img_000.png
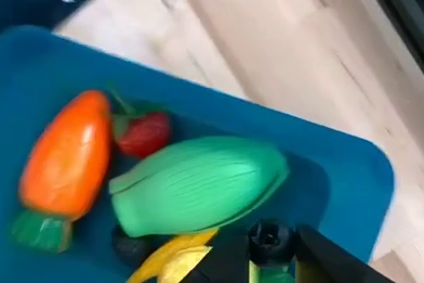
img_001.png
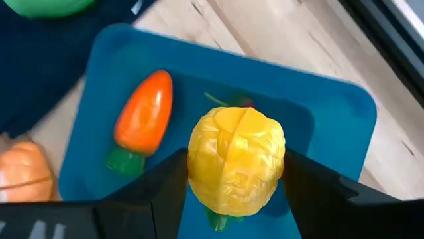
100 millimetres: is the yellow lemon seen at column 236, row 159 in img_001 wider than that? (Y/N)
N.
